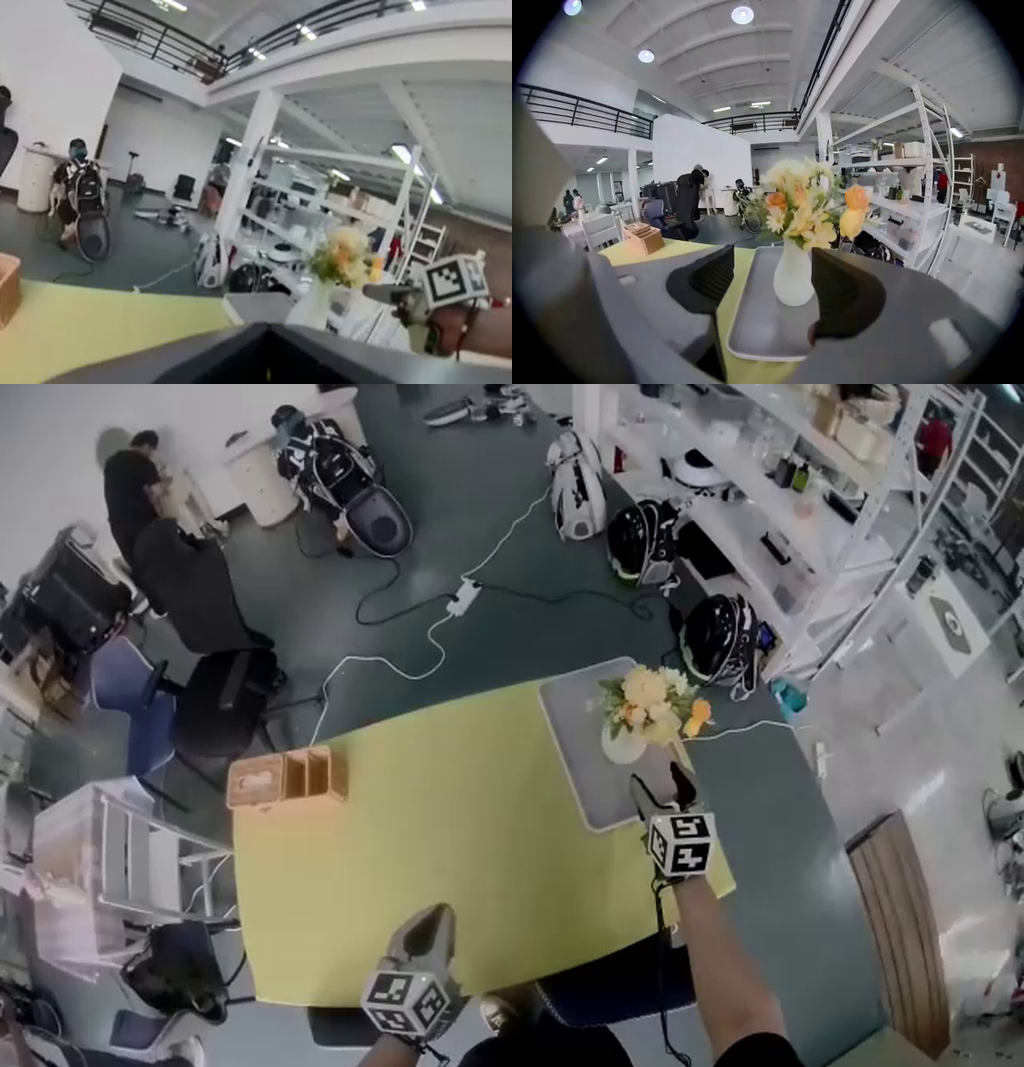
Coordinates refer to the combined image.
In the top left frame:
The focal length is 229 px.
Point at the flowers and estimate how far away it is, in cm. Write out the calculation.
Pixel: (343, 260)
Edges: (332, 285), (365, 234)
Apparent span = √((365 - 332)² + (285 - 234)²) = 61 px
Actual span ≈ 14.1 cm
Distance from the camera = focal length · actual span / apparent span = 229 · 14.1 / 61 = 52.9 cm
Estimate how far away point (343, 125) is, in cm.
377.6
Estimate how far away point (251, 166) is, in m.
2.848
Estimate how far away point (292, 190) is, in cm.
216.1
